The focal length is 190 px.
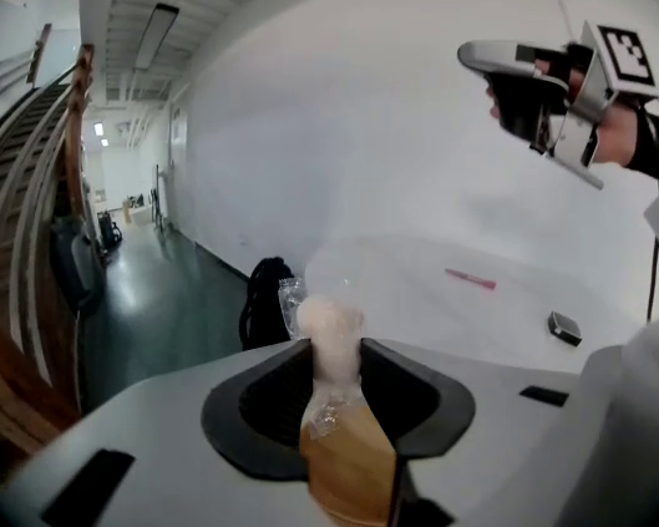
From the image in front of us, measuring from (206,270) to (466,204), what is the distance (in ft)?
7.147

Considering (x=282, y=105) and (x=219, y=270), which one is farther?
(x=219, y=270)

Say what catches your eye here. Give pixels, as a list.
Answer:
- pink pen [471, 279]

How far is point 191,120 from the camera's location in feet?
4.982

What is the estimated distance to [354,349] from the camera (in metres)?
0.101

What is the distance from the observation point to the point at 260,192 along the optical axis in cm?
113.3

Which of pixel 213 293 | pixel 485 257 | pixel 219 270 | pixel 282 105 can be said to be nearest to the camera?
pixel 485 257

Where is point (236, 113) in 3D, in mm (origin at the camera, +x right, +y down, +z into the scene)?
(-699, -1077, 1056)

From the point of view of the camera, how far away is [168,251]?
7.024 feet

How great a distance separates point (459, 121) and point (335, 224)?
66.6cm

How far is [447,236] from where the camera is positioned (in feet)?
2.032

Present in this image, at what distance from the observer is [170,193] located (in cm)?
254.0

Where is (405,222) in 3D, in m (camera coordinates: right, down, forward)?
(0.300, -0.160, 0.696)

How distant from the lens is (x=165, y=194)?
2.734 meters

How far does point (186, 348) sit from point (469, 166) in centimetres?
178.1

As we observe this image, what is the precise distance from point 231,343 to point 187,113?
257.2cm

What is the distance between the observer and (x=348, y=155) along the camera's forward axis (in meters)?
0.732

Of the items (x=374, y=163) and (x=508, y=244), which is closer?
(x=508, y=244)
